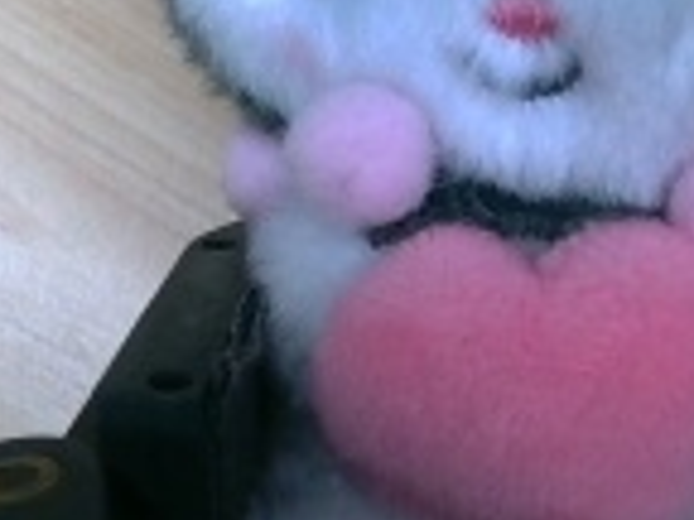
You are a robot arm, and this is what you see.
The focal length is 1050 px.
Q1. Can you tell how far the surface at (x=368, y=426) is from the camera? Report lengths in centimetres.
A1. Around 7.1 centimetres.

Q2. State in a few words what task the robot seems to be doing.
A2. Grasping a soft toy

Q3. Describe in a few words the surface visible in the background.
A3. Pale wood-grain surface

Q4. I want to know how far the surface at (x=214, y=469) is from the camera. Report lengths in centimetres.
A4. Looks like 7.4 centimetres.

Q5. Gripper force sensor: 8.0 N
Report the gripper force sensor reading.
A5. The gripper force sensor reads 8.0 N.

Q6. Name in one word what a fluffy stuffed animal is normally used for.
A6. Play

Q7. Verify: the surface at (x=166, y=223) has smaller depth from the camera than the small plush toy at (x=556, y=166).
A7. No

